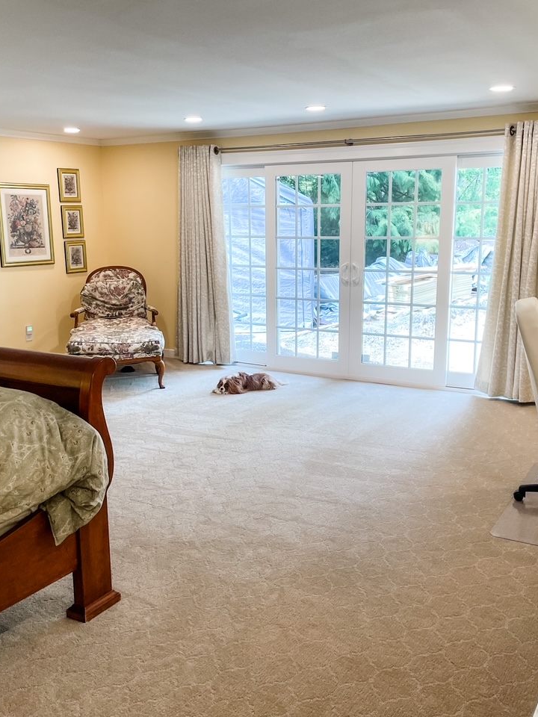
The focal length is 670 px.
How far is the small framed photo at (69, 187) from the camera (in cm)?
684.0
